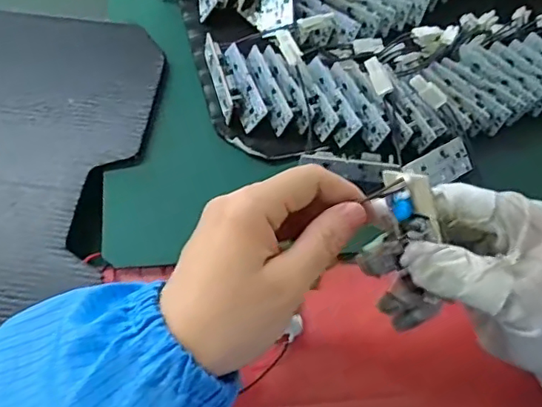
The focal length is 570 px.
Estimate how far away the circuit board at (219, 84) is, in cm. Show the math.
Edge pixels: (207, 33), (230, 123)
Physical size ≈ 6.5 cm
Size in the image = √((230 - 207)² + (123 - 33)²) = 93 px
Depth = focal length · physical size / size in the image = 570 · 6.5 / 93 = 39.8 cm
